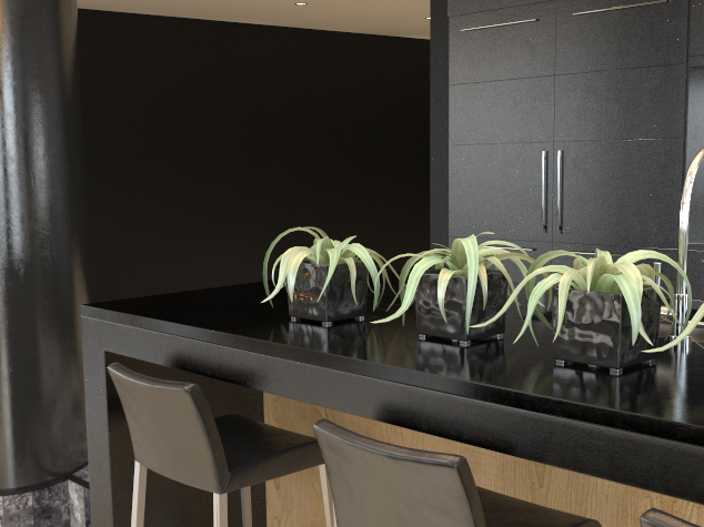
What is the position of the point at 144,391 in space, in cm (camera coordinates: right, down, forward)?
(-51, 31, 235)

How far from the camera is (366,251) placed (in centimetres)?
240

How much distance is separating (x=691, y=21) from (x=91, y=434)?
3398 millimetres

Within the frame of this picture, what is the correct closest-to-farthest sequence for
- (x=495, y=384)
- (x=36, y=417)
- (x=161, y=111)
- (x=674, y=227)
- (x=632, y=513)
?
1. (x=495, y=384)
2. (x=632, y=513)
3. (x=36, y=417)
4. (x=674, y=227)
5. (x=161, y=111)

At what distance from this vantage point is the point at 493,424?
1.76m

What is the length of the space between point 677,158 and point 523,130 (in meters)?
0.89

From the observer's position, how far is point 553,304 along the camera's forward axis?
1937 millimetres

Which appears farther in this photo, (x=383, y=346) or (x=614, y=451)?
(x=383, y=346)

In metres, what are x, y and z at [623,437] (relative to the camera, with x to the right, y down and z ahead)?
(0.43, 0.28, 1.58)

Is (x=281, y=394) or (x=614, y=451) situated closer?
(x=614, y=451)

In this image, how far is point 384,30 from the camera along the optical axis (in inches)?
399

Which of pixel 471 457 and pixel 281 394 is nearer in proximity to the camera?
pixel 281 394

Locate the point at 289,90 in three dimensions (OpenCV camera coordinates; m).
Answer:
(-0.62, -1.69, 9.61)

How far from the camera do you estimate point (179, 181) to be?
8.77m

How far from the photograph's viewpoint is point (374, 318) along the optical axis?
8.15 feet

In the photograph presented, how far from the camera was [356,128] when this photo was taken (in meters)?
10.3

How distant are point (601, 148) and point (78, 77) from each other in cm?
262

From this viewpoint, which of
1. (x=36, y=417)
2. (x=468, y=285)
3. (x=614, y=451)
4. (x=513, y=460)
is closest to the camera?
(x=614, y=451)

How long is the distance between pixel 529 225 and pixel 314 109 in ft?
15.9

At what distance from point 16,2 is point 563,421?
2.77 m

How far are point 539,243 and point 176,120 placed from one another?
4.36m

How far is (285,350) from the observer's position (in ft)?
7.06

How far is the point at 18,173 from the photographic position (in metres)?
3.61
